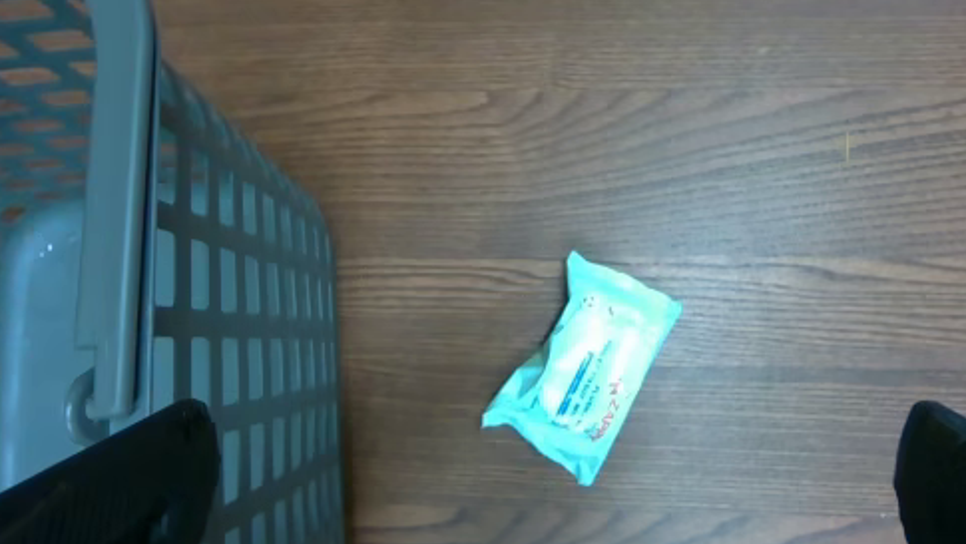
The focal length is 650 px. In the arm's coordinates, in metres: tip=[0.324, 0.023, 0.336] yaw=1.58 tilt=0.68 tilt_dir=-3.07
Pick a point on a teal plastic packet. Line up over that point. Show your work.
Teal plastic packet: at (564, 399)
Spot straight below the gripper: (566, 375)
Offset right in the image ≈ -0.001 m
Offset up in the image ≈ -0.014 m
Image right, in the arm's axes = (cos(yaw), sin(yaw)) = (cos(1.58), sin(1.58)) = (-0.009, 1.000)
Image up, in the arm's axes = (-sin(yaw), cos(yaw)) = (-1.000, -0.009)
Move = offset right × image right + offset up × image up = -0.001 × (-0.009, 1.000) + (-0.014) × (-1.000, -0.009) = (0.014, -0.001) m
Target = tip + move = (0.324, 0.023) + (0.014, -0.001) = (0.338, 0.022) m
Distance to move = √(0.014² + (-0.001)²) = 0.014 m
Lined up already (within 0.02 m)? 0.014 < 0.02, so yes
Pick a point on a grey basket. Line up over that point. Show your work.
Grey basket: at (120, 246)
Spot straight below the gripper: (566, 375)
Offset right in the image ≈ -0.116 m
Offset up in the image ≈ 0.038 m
Image right, in the arm's axes = (cos(yaw), sin(yaw)) = (cos(1.58), sin(1.58)) = (-0.009, 1.000)
Image up, in the arm's axes = (-sin(yaw), cos(yaw)) = (-1.000, -0.009)
Move = offset right × image right + offset up × image up = -0.116 × (-0.009, 1.000) + 0.038 × (-1.000, -0.009) = (-0.037, -0.116) m
Target = tip + move = (0.324, 0.023) + (-0.037, -0.116) = (0.287, -0.093) m
Distance to move = √((-0.037)² + (-0.116)²) = 0.122 m
Lined up already (within 0.02 m)? 0.122 ≥ 0.02, so no
